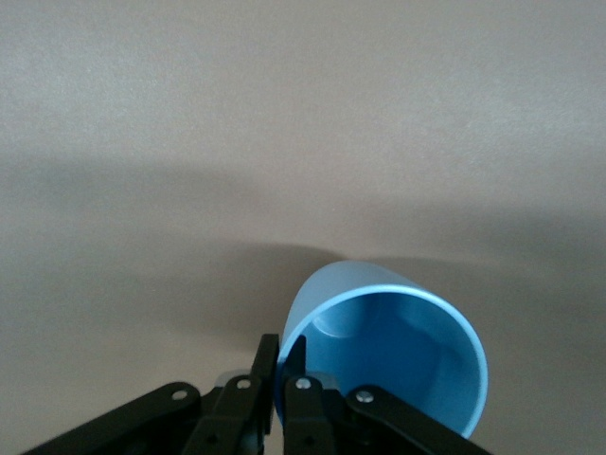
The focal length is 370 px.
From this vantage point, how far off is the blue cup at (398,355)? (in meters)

0.205 metres.

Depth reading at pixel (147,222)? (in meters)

0.239 metres.

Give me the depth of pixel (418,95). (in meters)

0.223 metres.

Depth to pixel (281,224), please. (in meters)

0.239 metres.

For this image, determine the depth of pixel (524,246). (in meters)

0.241 metres.

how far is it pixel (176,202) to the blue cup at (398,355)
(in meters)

0.165 metres.

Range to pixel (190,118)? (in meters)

0.226 metres.

